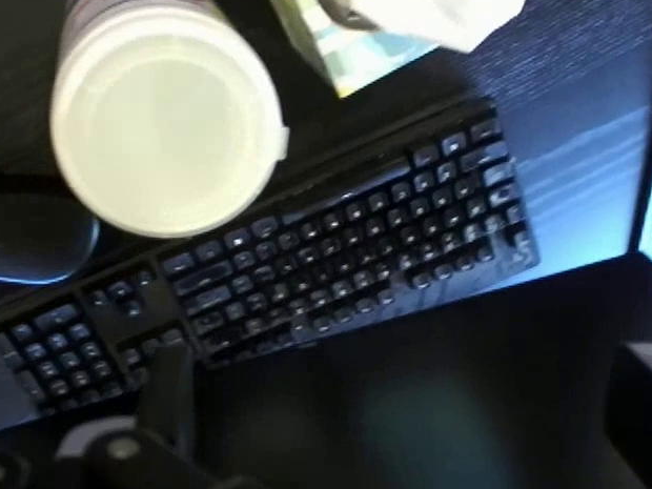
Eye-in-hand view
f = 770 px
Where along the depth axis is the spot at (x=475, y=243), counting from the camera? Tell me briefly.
63 cm, roughly.

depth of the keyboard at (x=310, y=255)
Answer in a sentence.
I'd estimate 59 cm.

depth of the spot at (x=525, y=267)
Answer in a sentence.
The spot at (x=525, y=267) sits about 66 cm away.

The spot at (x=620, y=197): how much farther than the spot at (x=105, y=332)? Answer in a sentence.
The spot at (x=620, y=197) is 12 cm farther back.

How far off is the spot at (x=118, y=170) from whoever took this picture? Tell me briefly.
About 35 cm from the camera.

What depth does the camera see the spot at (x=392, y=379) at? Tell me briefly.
55 cm or so.

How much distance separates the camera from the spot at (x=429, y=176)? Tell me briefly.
60 cm from the camera.

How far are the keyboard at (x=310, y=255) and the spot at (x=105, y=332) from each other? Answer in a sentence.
It's about 17 cm.

